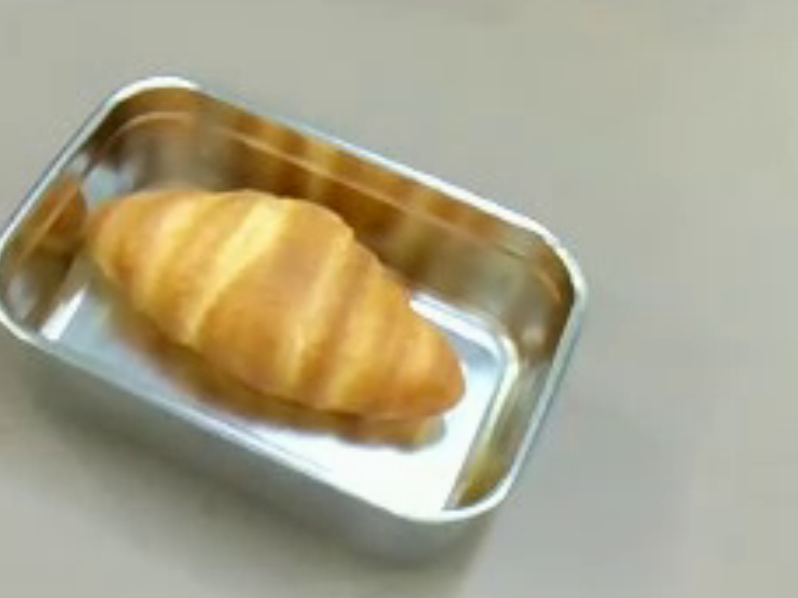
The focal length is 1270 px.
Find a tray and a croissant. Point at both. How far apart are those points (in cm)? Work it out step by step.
Tray: pixel (491, 274), depth ~ 45.2 cm
Croissant: pixel (257, 281), depth ~ 42.9 cm
Gap across the image ~ 8.5 cm
Depth gap = 45.2 - 42.9 = 2.3 cm
Total distance = sqrt(gap across the image**2 + depth gap**2) = sqrt(8.5**2 + 2.3**2) = 8.8 cm
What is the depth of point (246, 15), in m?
0.552
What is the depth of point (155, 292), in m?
0.437
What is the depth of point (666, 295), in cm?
49.5
